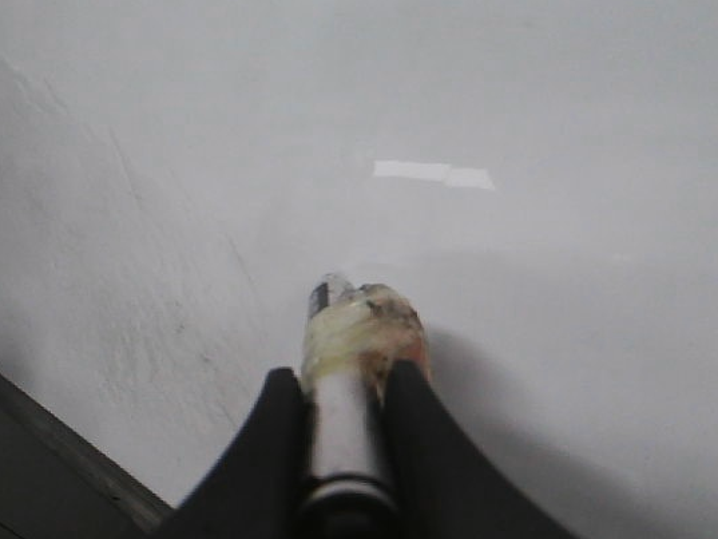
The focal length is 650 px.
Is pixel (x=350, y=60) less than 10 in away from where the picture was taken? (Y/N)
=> Y
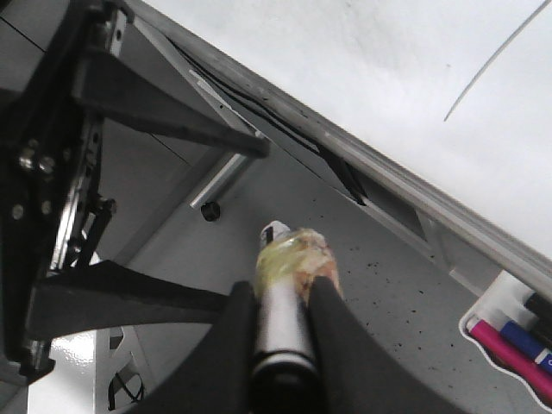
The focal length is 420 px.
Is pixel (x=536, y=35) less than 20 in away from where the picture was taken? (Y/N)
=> Y
